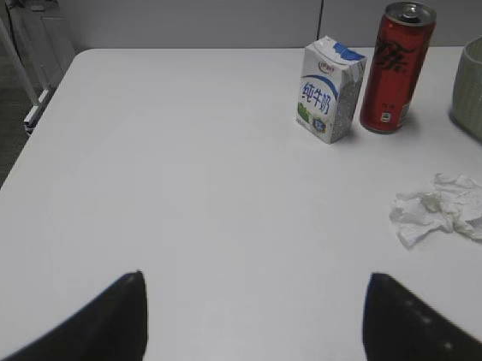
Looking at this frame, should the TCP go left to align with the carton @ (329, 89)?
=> no
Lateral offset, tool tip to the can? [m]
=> From here, 0.160 metres to the right.
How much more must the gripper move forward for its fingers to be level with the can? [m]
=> 0.384 metres ahead.
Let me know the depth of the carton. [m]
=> I'd say 0.481 metres.
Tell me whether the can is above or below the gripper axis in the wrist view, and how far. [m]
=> Nudge it 0.041 metres up.
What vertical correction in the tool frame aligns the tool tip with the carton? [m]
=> Target offset 0.016 metres up.
